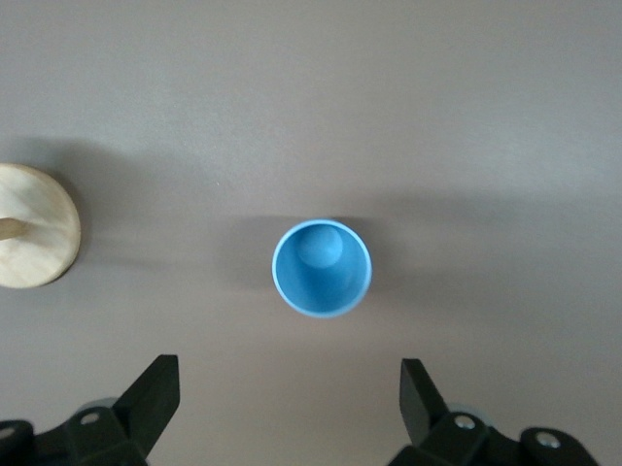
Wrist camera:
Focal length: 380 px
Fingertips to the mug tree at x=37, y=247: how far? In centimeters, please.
36 cm
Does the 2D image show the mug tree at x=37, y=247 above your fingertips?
yes
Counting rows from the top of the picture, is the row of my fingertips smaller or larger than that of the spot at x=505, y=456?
smaller
